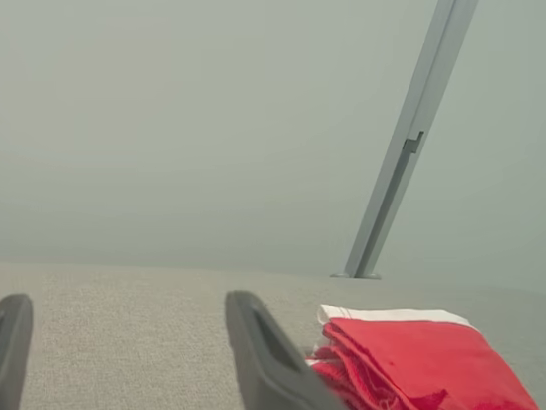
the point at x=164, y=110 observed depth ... 731 mm
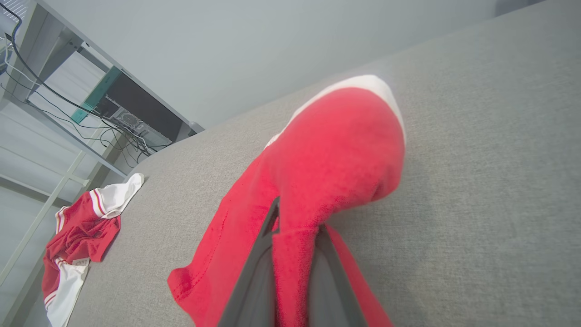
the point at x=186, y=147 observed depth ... 453 mm
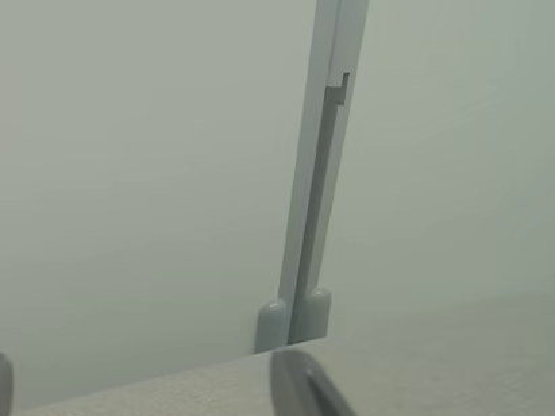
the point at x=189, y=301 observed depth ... 748 mm
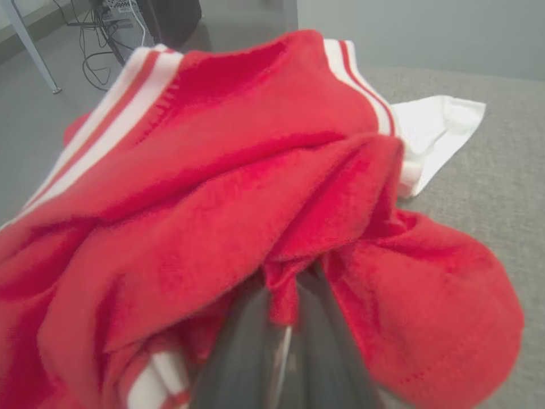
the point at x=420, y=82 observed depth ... 215 mm
